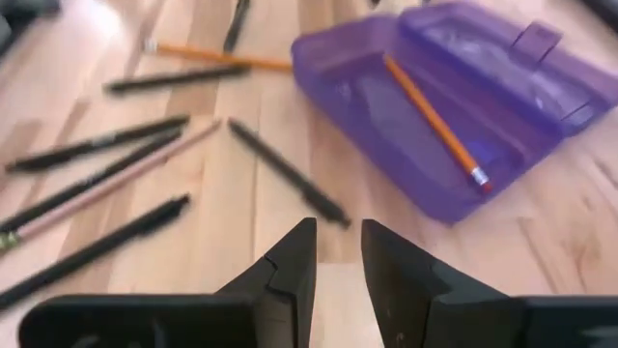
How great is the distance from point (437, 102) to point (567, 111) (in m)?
0.13

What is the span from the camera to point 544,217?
0.24 m

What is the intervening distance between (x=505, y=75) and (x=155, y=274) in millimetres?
393

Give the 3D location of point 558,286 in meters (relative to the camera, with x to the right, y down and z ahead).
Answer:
(0.171, 0.075, 0.213)

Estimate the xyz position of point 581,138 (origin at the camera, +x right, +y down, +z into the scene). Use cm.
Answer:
(25.7, -3.6, 29.3)

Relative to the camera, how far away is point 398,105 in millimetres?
307

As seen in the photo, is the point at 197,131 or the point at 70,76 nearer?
the point at 197,131

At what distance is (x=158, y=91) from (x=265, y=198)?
0.551 feet

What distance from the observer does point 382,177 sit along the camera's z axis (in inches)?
10.20

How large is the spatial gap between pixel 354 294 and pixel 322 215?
0.202 ft

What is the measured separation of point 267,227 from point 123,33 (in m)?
0.31

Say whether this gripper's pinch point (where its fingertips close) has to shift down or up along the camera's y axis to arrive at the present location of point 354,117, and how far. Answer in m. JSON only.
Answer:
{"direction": "up", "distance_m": 0.064}

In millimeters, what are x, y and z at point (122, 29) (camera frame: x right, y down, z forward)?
(-226, -177, 373)

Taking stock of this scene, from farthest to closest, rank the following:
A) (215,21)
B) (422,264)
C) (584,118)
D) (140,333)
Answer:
(215,21) → (584,118) → (422,264) → (140,333)

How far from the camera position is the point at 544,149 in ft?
0.80

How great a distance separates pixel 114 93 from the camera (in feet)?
1.01

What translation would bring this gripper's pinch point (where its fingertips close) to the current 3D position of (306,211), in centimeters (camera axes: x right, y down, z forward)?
(-1.3, 0.8, 13.1)

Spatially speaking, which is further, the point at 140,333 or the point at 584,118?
the point at 584,118

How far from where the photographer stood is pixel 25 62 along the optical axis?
0.33m

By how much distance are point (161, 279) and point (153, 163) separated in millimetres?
99

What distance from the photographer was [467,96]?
30.2 cm

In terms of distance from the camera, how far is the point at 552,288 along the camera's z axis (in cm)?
21.2

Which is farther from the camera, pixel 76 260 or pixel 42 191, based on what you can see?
pixel 42 191

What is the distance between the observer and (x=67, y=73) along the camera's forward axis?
1.060 ft

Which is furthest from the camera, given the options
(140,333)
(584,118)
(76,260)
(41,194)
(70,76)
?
(70,76)

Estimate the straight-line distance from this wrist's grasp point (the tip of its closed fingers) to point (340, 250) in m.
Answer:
0.12

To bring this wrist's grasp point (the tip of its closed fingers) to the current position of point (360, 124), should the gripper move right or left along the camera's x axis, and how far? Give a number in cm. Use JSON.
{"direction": "right", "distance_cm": 2.8}
